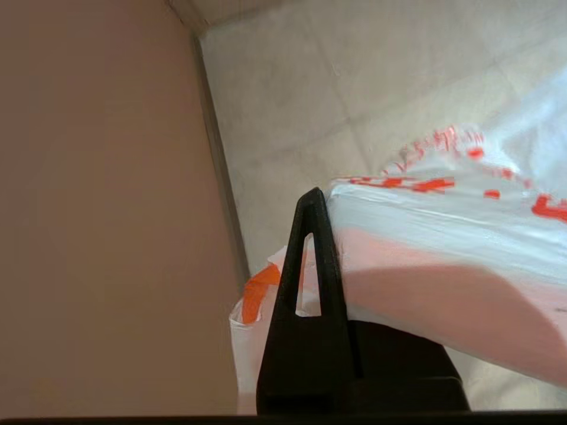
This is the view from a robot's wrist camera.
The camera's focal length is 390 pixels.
Quick one: depth of the spot at (120, 239) in millimeters? 491 millimetres
Relative to the camera, is the spot at (322, 38) nearer than the spot at (119, 215)? no
closest to cam between the spot at (269, 140) and the spot at (132, 260)? the spot at (132, 260)
Between the spot at (119, 215) and the spot at (338, 125), what's the distance in millimeters? 506 millimetres
From this vantage point, how far off is the spot at (191, 58) in millimeters? 954 millimetres
Depth reading at the spot at (338, 125) in millimeters? 835 millimetres
If you measured straight from the spot at (269, 140) to the spot at (322, 38) with a ruler, what would you get in millimeters? 287 millimetres
